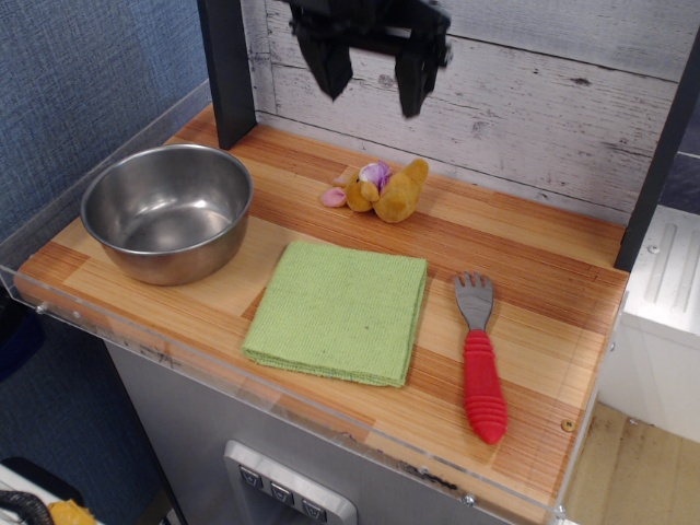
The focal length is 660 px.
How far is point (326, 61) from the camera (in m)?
0.402
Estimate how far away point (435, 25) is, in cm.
34.6
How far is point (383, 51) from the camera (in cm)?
37.8
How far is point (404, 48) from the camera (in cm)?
36.7
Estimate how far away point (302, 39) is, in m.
0.387
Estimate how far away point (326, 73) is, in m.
0.406
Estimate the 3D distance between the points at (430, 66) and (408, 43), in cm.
1.8
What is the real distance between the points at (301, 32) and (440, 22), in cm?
8.5
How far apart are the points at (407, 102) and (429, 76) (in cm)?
2.3
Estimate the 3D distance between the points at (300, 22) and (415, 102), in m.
0.082
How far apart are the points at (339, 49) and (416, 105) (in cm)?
6.4
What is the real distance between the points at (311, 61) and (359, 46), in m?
0.034
